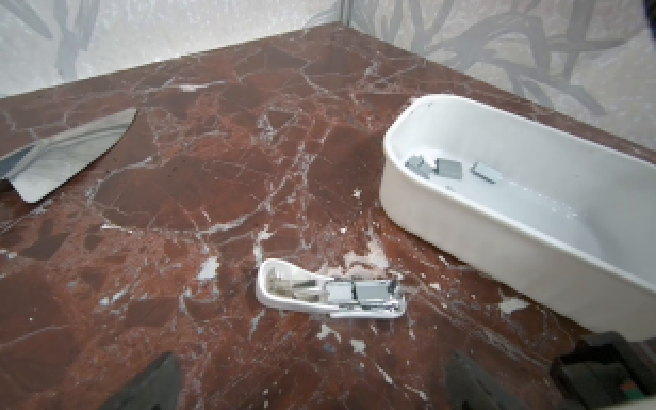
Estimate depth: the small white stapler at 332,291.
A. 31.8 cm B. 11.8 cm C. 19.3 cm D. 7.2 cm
C

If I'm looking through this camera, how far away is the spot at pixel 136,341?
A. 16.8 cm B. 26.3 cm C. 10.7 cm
A

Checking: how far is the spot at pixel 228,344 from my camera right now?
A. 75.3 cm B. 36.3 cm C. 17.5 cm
C

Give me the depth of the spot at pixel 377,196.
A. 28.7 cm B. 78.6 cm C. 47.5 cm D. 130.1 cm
A

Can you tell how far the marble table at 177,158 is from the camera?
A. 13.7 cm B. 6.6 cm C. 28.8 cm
C

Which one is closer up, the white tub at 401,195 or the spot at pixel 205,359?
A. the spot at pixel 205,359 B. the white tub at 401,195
A

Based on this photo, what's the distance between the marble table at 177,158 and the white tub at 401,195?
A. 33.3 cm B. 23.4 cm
B

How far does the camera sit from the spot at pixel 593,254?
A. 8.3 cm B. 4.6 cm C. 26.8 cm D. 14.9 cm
C

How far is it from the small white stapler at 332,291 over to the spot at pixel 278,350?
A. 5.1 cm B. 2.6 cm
A

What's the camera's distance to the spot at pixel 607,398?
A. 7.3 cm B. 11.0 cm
B

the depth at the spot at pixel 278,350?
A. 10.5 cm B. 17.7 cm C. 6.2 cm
B

